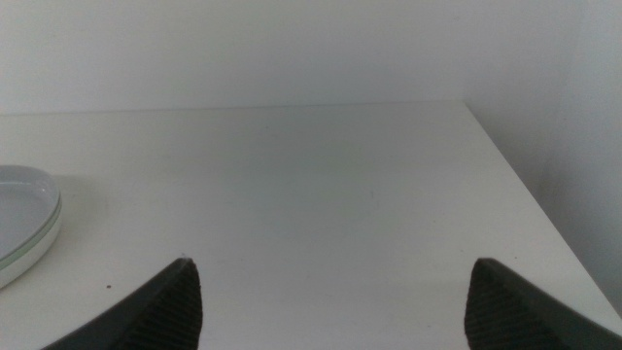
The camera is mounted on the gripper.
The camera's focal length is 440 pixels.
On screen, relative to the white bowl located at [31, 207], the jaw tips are lower.
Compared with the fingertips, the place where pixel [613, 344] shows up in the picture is lower.
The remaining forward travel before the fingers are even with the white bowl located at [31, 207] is 287 millimeters.
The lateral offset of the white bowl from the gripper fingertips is 277 millimeters left.
